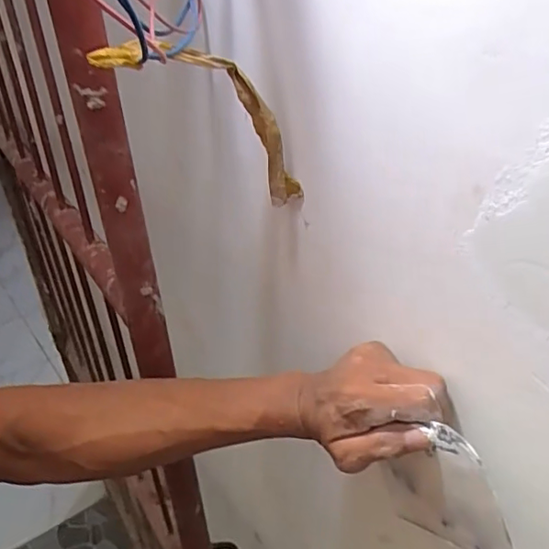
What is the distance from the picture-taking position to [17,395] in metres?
0.407

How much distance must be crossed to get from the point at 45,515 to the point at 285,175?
1415 mm

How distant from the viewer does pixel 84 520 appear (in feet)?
5.005

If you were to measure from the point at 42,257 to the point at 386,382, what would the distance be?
0.776m

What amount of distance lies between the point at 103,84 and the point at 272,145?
0.119m

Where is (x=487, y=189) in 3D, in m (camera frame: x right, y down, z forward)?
(0.111, -0.044, 0.297)

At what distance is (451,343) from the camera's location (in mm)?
372

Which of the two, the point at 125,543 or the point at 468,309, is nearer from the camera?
the point at 468,309

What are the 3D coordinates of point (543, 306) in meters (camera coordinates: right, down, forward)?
(0.141, 0.017, 0.299)

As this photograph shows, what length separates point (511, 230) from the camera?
0.978 ft

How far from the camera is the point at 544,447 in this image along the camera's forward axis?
0.335m

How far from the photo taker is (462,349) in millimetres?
366

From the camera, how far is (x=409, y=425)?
358 millimetres

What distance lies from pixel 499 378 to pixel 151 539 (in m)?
1.008

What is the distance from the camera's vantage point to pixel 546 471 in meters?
0.340

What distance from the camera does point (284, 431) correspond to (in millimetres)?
432

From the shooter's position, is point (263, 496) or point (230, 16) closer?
point (230, 16)

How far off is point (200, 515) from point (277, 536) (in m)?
0.213

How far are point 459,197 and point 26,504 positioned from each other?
1539 millimetres

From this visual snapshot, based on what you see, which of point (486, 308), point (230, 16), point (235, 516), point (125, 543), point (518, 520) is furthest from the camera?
point (125, 543)

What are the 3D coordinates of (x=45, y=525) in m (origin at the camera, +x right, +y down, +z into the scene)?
(-0.596, 0.654, 1.491)

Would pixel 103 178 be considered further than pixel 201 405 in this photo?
No

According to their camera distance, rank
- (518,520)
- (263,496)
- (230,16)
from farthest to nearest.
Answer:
(263,496)
(230,16)
(518,520)
